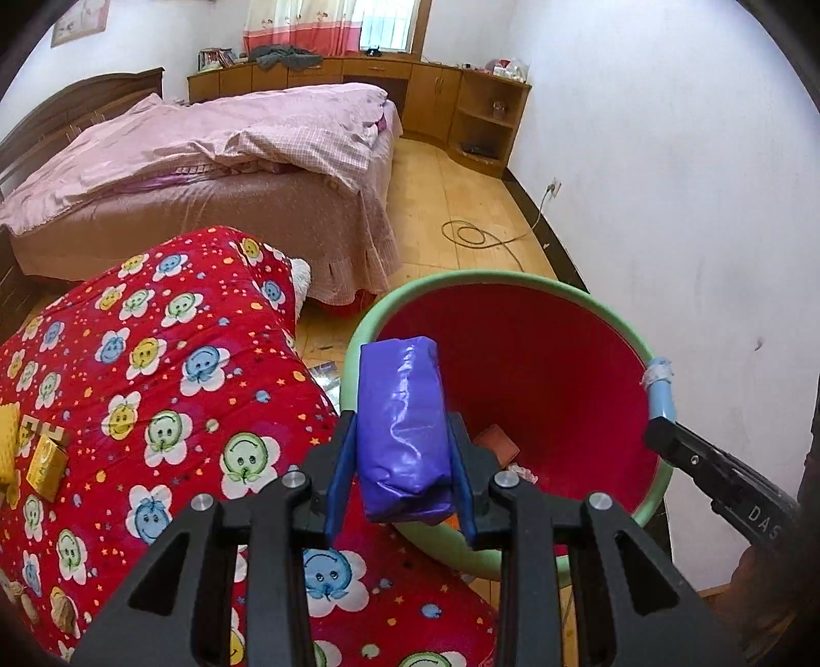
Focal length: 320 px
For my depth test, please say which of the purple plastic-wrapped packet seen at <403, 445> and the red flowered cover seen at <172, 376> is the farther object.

the red flowered cover

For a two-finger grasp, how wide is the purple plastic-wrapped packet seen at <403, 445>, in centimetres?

3.1 cm

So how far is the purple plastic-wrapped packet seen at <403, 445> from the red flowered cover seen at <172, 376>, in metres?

0.168 m

